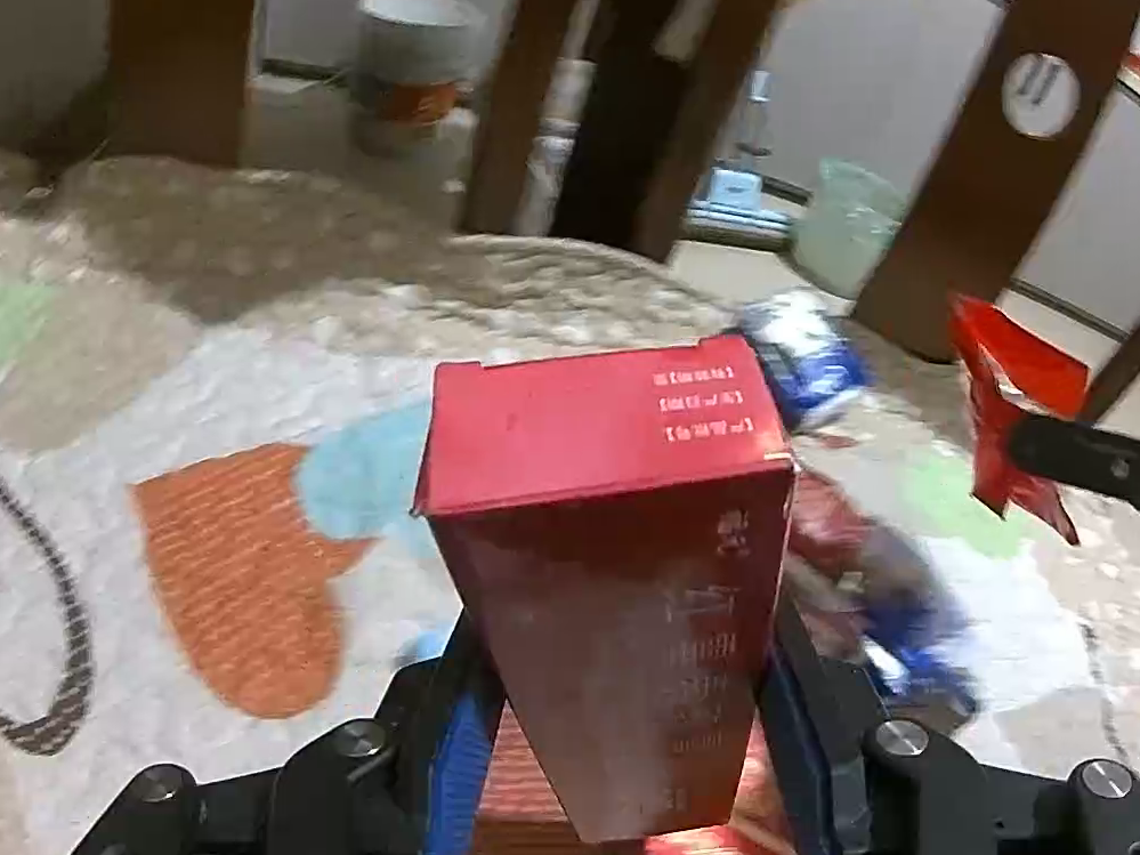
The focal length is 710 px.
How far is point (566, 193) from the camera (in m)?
0.40
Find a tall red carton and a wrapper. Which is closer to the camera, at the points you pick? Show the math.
Tall red carton: at (609, 532), depth ≈ 7.8 cm
Wrapper: at (1009, 378), depth ≈ 18.2 cm
Compare the depths: 7.8 < 18.2
Closer to the camera: tall red carton
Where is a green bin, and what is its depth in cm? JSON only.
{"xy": [849, 224], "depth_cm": 130.7}
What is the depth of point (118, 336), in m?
0.28
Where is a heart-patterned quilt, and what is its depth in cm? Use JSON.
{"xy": [102, 395], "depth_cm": 25.2}
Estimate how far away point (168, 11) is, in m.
0.24
